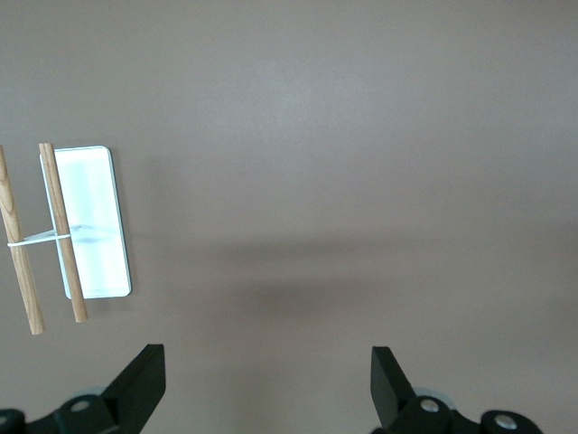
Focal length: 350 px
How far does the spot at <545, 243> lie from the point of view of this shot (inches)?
21.6
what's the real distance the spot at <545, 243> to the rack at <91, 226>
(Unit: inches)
28.5
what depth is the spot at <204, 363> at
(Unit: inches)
23.7
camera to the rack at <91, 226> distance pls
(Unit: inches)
22.0
